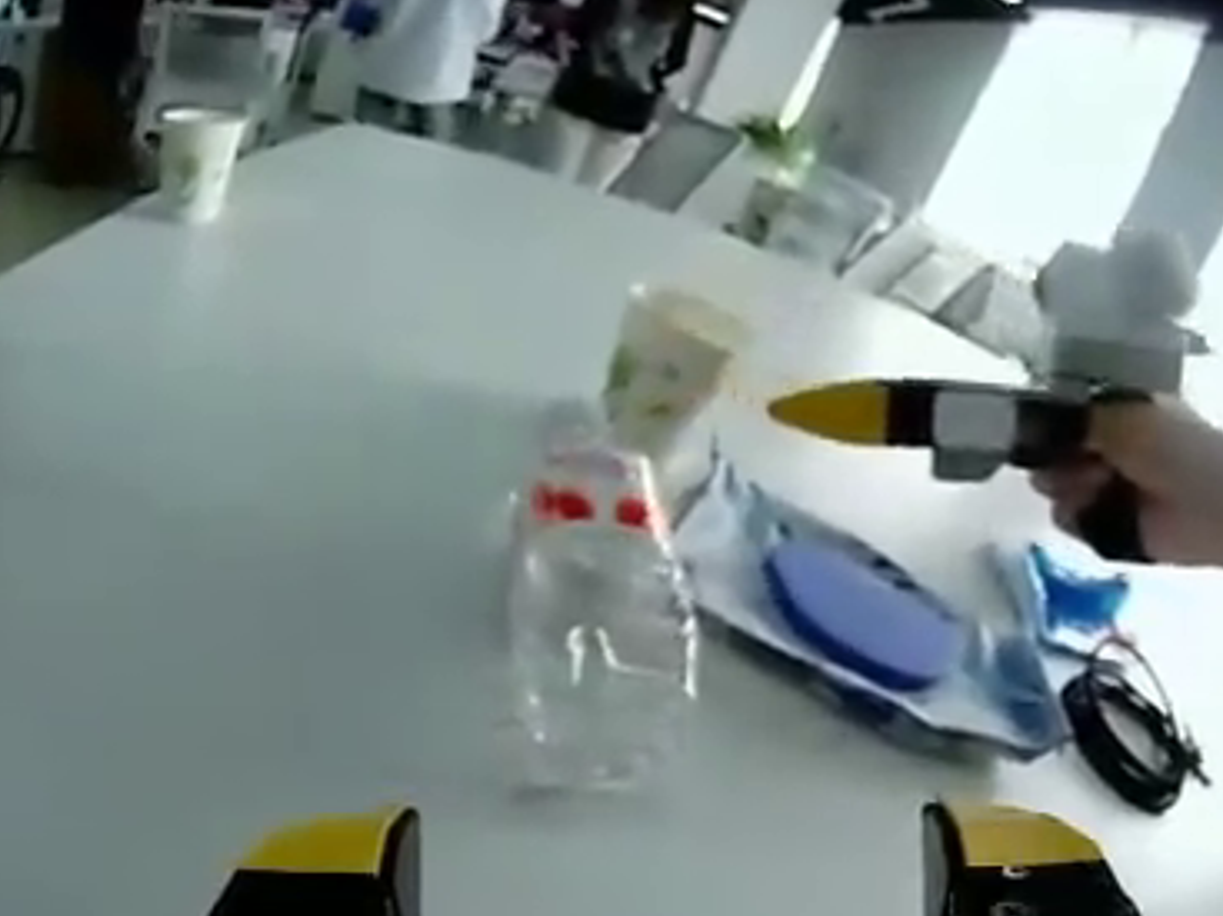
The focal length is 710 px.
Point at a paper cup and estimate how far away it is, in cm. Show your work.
Pixel: (674, 351)
Edges: (618, 350), (710, 396)
Size in pixels = √((710 − 618)² + (396 − 350)²) = 103 px
True size ≈ 5.1 cm
Depth = focal length × true size / size in pixels = 710 × 5.1 / 103 = 35.2 cm
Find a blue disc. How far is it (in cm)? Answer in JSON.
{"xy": [884, 627], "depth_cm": 32.0}
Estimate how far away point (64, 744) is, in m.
0.138
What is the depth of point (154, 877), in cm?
12.6
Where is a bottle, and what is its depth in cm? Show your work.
Pixel: (601, 601)
Edges: (511, 601), (691, 601)
Size in pixels = 691 − 511 = 180 px
True size ≈ 5.7 cm
Depth = focal length × true size / size in pixels = 710 × 5.7 / 180 = 22.5 cm
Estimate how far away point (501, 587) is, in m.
0.263
